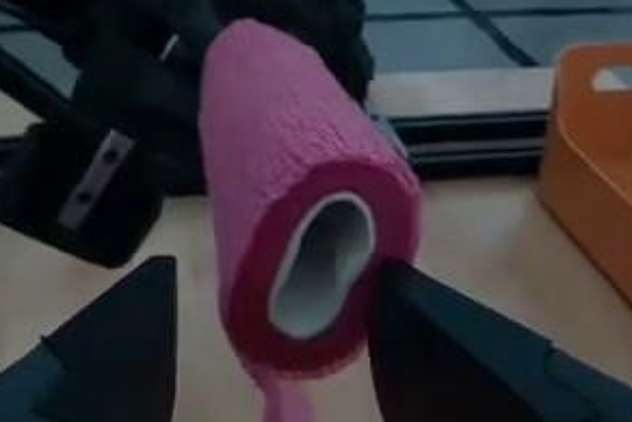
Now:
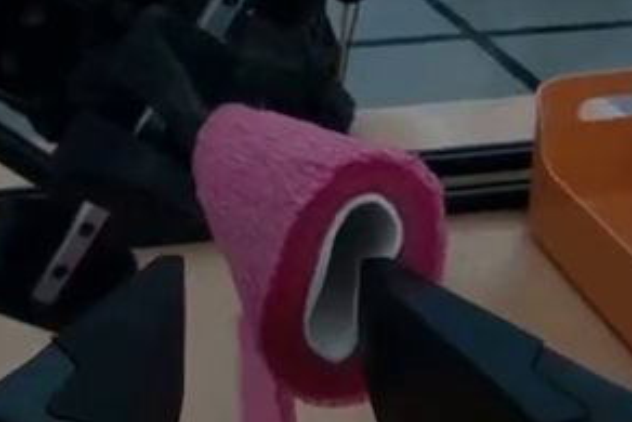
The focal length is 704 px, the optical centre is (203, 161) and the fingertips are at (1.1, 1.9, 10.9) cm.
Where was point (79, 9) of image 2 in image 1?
out of view
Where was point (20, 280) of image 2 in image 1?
[45, 206]
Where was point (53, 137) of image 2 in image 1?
[77, 62]
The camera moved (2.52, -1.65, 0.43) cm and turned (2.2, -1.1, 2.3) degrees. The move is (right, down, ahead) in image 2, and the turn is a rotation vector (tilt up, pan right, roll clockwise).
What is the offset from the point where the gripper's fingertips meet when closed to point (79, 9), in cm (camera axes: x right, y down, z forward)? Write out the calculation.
Match in image 1: out of view, so can't triangulate
Depth by eye ≈ 25.9 cm
Right of the camera = (x − centre x) × depth ÷ focal length = (79 − 203) × 25.9 ÷ 704 = -4.6 cm
Down from the camera = (y − centre y) × depth ÷ focal length = (9 − 161) × 25.9 ÷ 704 = -5.6 cm
Offset = (right, down, depth) − fingertips = (-4.6, -5.6, 25.9) − (1.1, 1.9, 10.9) = (-5.7, -7.5, 15.0) cm
Between the fingers? no
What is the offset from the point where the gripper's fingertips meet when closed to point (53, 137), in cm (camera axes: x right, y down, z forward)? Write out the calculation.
Match in image 1: (77, 62)
Lens distortion: small
Without the rotation = (77, 62) rotated by (-2.2, 1.1, -2.3) degrees = (88, 95)
Shift in y = 95 − 137 = -42 px
Pixels from centre = 95 − 161 = -66 px
Depth = (focal length × move down − pixels from centre × move ahead) ÷ shift = (704 × (-1.65) − (-66) × 0.43) ÷ (-42) = (-1161.6 − (-28.38)) ÷ (-42) = -1133.22 ÷ (-42) = 27.0 cm
Right of the camera = (x − centre x) × depth ÷ focal length = (53 − 203) × 27.0 ÷ 704 = -5.8 cm
Down from the camera = (y − centre y) × depth ÷ focal length = (137 − 161) × 27.0 ÷ 704 = -0.9 cm
Offset = (right, down, depth) − fingertips = (-5.8, -0.9, 27.0) − (1.1, 1.9, 10.9) = (-6.9, -2.8, 16.1) cm
Between the fingers? no
